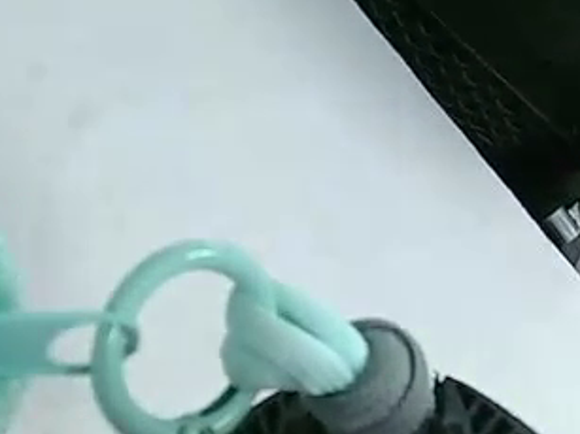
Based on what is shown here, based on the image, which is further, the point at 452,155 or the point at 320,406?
the point at 452,155

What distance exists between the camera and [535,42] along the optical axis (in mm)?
543

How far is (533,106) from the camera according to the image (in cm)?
58.5

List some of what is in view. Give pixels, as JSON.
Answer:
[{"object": "teal ring", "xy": [176, 346]}]

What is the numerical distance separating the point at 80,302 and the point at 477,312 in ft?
0.60

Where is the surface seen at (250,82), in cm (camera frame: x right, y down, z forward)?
(-1.6, -5.6, 36.8)

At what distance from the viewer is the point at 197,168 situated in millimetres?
337

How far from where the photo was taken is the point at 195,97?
350mm

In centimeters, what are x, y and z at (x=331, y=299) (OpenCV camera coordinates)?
(1.7, 3.4, 34.8)

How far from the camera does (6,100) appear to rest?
0.31 metres

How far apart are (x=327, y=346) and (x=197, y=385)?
196mm

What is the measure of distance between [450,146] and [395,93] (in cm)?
3.9

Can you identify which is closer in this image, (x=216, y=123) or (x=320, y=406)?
(x=320, y=406)

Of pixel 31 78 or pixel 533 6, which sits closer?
pixel 31 78

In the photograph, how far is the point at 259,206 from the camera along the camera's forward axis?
1.136ft

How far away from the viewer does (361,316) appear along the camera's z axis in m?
0.35

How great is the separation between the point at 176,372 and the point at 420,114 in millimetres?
189

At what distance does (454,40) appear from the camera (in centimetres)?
58.0
